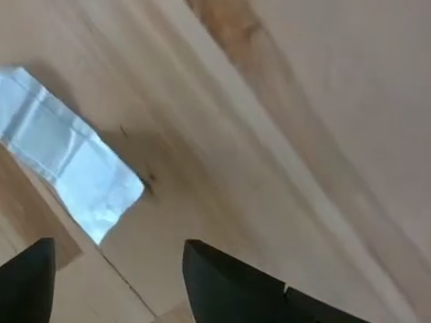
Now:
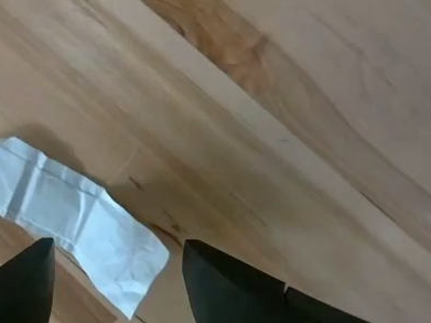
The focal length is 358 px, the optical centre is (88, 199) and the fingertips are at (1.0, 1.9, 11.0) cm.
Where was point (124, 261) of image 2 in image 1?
[101, 194]
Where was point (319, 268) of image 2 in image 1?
[262, 228]
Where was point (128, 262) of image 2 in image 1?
[105, 196]
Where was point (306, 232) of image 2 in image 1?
[259, 195]
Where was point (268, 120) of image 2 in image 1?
[246, 94]
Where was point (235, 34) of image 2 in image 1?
[234, 13]
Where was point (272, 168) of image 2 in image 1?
[242, 136]
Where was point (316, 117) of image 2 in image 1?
[287, 99]
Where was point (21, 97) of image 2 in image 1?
[34, 33]
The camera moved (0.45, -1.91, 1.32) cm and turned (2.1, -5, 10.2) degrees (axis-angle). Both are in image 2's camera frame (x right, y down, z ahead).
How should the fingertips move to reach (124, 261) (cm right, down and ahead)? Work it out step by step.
Match in image 1: (101, 194)
Lens distortion: small
Without the rotation = (101, 194) rotated by (-2.1, 5, -10.2) degrees = (132, 202)
Disparity in y = 202 - 261 = -59 px
Pixels from centre = 202 - 199 = 3 px
Depth = (focal length * move down - pixels from centre * move ahead) / disparity = (358 * (-1.91) - 3 * 1.32) / (-59) = (-683.78 - 3.96) / (-59) = -687.74 / (-59) = 11.7 cm
Right of the camera = (x - centre x) * depth / focal length = (124 - 88) * 11.7 / 358 = 1.2 cm
Down from the camera = (y - centre y) * depth / focal length = (261 - 199) * 11.7 / 358 = 2.0 cm
Offset = (right, down, depth) - fingertips = (1.2, 2.0, 11.7) - (1.0, 1.9, 11.0) = (0.2, 0.1, 0.7) cm
Between the fingers? maybe
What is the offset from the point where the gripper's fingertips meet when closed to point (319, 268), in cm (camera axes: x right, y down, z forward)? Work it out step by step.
Match in image 1: (262, 228)
Lens distortion: small
Without the rotation = (262, 228) rotated by (-2.1, 5, -10.2) degrees = (306, 207)
Disparity in y = 207 - 268 = -61 px
Pixels from centre = 207 - 199 = 8 px
Depth = (focal length * move down - pixels from centre * move ahead) / disparity = (358 * (-1.91) - 8 * 1.32) / (-61) = (-683.78 - 10.56) / (-61) = -694.34 / (-61) = 11.4 cm
Right of the camera = (x - centre x) * depth / focal length = (319 - 88) * 11.4 / 358 = 7.4 cm
Down from the camera = (y - centre y) * depth / focal length = (268 - 199) * 11.4 / 358 = 2.2 cm
Offset = (right, down, depth) - fingertips = (7.4, 2.2, 11.4) - (1.0, 1.9, 11.0) = (6.4, 0.3, 0.4) cm
Between the fingers? no
